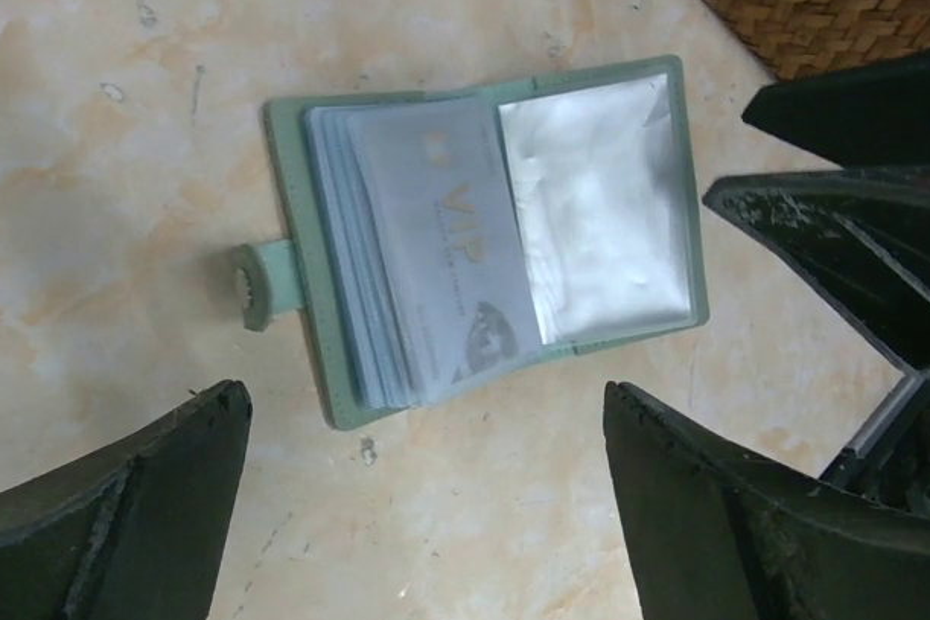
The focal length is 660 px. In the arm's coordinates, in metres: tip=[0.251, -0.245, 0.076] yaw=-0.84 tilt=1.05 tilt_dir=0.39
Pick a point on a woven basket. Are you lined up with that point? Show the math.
Woven basket: pixel (828, 9)
Where the gripper would land, going straight down: (317, 390)
Gap right in the image ~ 0.227 m
Gap up in the image ~ 0.170 m
Image right, in the arm's axes = (cos(yaw), sin(yaw)) = (cos(-0.84), sin(-0.84)) = (0.667, -0.745)
Image up, in the arm's axes = (-sin(yaw), cos(yaw)) = (0.745, 0.667)
Move = gap right * image right + gap up * image up = 0.227 * (0.667, -0.745) + 0.170 * (0.745, 0.667) = (0.278, -0.056) m
New position = tip + move = (0.251, -0.245) + (0.278, -0.056) = (0.529, -0.301) m
Distance to move = sqrt(0.278**2 + (-0.056)**2) = 0.284 m
Lined up (within 0.02 m)? 0.284 >= 0.02, so no
